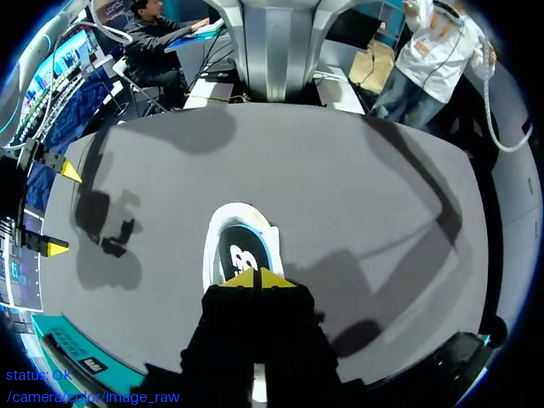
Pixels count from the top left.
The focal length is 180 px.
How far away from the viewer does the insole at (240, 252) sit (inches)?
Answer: Approximately 6.8 in.
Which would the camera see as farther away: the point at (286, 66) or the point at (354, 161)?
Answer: the point at (286, 66)
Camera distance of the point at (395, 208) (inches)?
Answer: It's roughly 11.0 in from the lens.
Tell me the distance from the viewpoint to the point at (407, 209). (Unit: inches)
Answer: 11.0 in.
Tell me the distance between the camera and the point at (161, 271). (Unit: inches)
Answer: Approximately 9.6 in.
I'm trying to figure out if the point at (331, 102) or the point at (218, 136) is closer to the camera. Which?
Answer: The point at (218, 136) is closer to the camera.
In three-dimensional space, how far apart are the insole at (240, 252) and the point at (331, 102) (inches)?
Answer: Just about 30.3 in.
